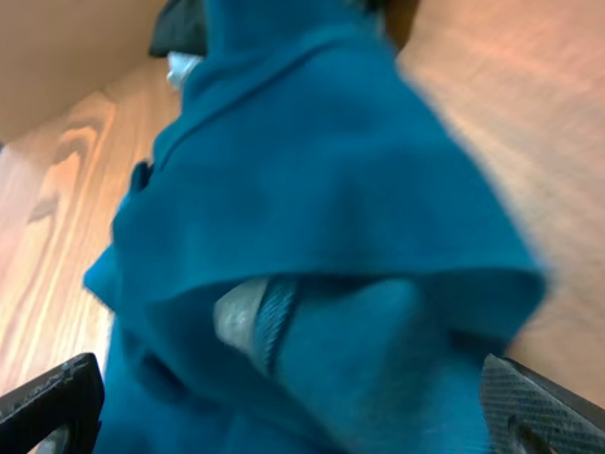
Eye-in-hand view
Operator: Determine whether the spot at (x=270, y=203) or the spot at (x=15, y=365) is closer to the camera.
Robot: the spot at (x=270, y=203)
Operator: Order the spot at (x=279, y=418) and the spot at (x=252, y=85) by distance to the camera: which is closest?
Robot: the spot at (x=252, y=85)
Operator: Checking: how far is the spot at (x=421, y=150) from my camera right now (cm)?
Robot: 11 cm
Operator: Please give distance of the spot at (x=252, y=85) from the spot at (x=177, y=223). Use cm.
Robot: 5 cm
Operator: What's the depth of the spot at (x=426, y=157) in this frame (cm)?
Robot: 11 cm
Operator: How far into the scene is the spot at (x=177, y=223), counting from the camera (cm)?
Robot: 14 cm
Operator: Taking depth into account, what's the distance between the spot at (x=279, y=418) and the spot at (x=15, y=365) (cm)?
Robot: 23 cm
